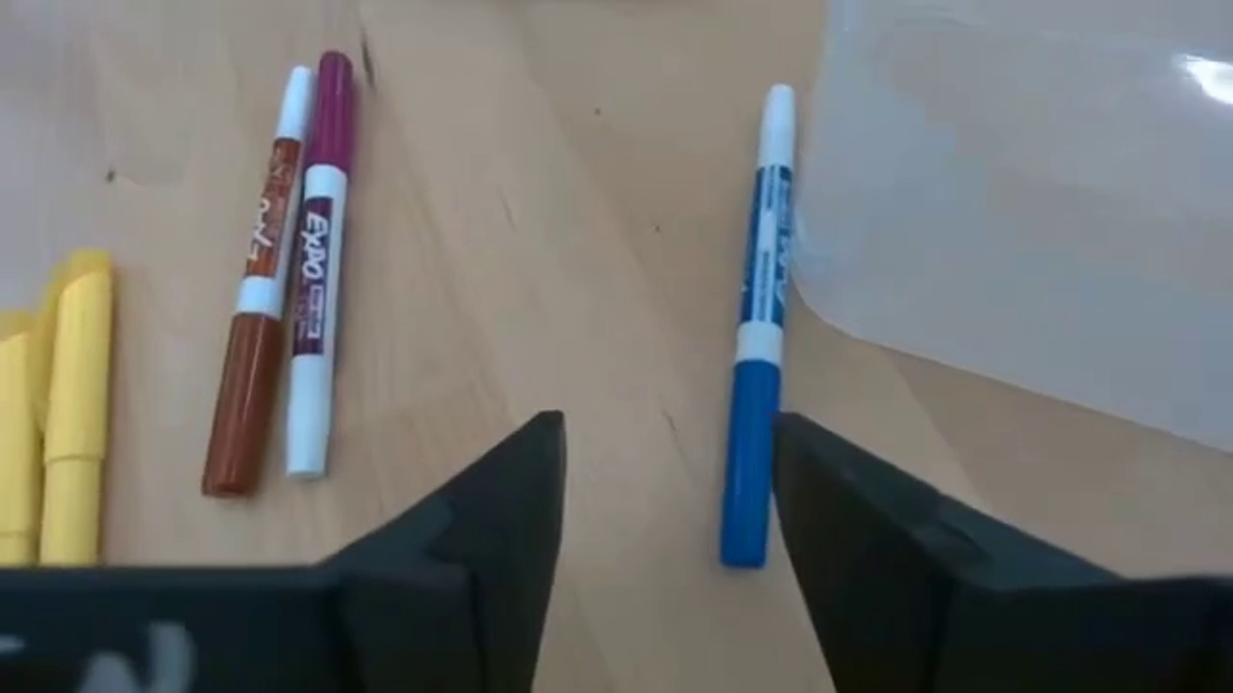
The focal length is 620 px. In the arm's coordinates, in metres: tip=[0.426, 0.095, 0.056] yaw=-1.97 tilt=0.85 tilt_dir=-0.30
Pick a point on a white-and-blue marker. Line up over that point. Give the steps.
White-and-blue marker: at (756, 335)
Spot straight below the gripper: (680, 506)
Error right in the picture ≈ 0.021 m
Error up in the picture ≈ 0.040 m
Picture right, in the arm's axes = (cos(yaw), sin(yaw)) = (cos(-1.97), sin(-1.97)) = (-0.389, -0.921)
Picture up, in the arm's axes = (-sin(yaw), cos(yaw)) = (0.921, -0.389)
Move = error right × picture right + error up × picture up = 0.021 × (-0.389, -0.921) + 0.040 × (0.921, -0.389) = (0.029, -0.035) m
Goal = tip + move = (0.426, 0.095) + (0.029, -0.035) = (0.455, 0.060) m
Distance to move = √(0.029² + (-0.035)²) = 0.045 m
Lined up before the move (within 0.02 m)? 0.045 ≥ 0.02, so no
